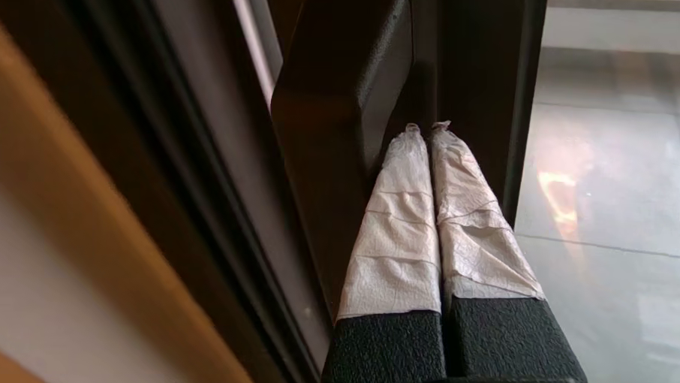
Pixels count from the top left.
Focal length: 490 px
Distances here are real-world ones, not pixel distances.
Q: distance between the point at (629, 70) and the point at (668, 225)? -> 66 cm.
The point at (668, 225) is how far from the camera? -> 125 cm.
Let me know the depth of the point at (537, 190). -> 140 cm.
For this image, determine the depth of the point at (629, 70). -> 163 cm.
